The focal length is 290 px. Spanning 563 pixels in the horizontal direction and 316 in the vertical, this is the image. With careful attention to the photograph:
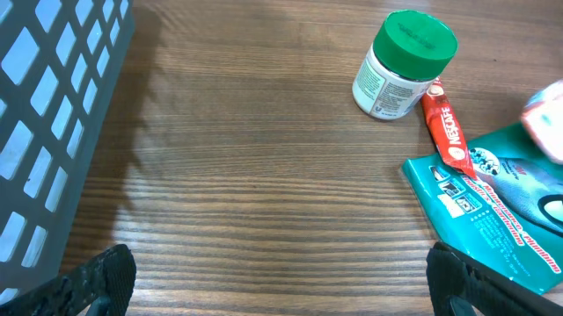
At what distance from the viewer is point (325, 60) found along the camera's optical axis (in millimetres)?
333

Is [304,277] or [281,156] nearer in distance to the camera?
[304,277]

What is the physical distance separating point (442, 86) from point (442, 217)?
18.1 centimetres

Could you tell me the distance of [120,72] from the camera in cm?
27.9

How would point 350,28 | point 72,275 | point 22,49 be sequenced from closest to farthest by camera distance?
point 72,275, point 22,49, point 350,28

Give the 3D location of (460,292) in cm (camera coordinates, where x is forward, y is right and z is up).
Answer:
(7.5, 4.7, -3.6)

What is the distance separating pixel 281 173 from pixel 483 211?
0.17 m

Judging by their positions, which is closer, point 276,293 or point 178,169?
point 276,293

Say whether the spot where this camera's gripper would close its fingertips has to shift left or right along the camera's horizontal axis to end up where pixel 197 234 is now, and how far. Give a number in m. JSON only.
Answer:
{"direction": "left", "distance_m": 0.064}

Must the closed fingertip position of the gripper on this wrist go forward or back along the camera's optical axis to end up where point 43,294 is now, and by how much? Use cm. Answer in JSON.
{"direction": "back", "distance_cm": 3.2}

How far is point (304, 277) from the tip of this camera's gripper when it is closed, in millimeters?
128

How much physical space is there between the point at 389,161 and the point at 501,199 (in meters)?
0.10

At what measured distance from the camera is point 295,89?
0.30 m

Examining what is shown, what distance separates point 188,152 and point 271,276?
125 millimetres

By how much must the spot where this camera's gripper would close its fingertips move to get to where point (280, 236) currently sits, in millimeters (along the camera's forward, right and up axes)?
(128, -1, -27)

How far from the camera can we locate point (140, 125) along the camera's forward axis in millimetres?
255

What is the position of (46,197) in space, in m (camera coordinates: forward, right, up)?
(0.164, -0.137, -0.023)

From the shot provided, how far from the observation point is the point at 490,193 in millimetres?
248

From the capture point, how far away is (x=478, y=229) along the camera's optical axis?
227 mm

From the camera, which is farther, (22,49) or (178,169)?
(178,169)

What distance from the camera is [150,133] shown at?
0.829 ft

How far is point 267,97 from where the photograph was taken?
292mm

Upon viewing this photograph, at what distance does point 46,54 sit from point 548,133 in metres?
0.40

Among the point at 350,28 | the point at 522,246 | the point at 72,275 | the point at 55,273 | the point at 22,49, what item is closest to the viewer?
the point at 72,275

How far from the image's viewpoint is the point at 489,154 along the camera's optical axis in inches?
10.87

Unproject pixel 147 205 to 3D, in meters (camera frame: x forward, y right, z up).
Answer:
(0.221, -0.105, -0.037)

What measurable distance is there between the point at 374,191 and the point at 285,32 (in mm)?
221
